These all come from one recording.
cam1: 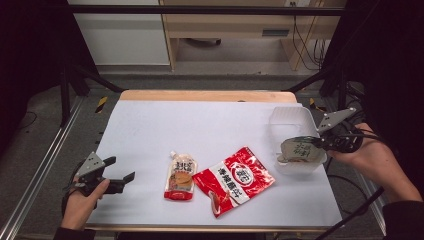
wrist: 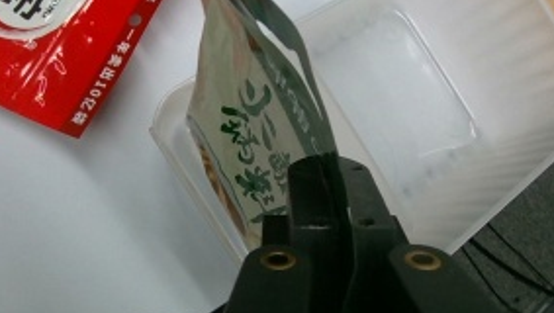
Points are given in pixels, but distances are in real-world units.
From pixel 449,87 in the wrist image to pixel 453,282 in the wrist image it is 0.295 metres.
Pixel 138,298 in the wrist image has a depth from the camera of 0.245 metres.
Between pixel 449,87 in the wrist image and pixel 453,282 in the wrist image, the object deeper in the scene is pixel 449,87 in the wrist image.
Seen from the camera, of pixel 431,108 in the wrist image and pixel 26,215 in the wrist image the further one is pixel 431,108 in the wrist image.
